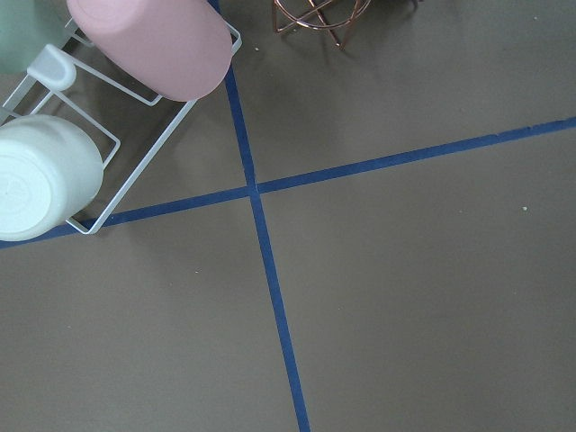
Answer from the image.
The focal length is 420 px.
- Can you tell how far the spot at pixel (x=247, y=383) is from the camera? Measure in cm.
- Maybe 38.8 cm.
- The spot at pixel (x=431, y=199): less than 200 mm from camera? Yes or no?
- No.
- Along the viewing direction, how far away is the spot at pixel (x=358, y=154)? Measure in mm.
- 389 mm from the camera.
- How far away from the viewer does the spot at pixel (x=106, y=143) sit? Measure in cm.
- Roughly 38.3 cm from the viewpoint.
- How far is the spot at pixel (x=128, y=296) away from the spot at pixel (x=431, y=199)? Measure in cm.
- Approximately 29.5 cm.
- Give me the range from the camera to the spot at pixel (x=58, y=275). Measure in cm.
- Maybe 38.4 cm.
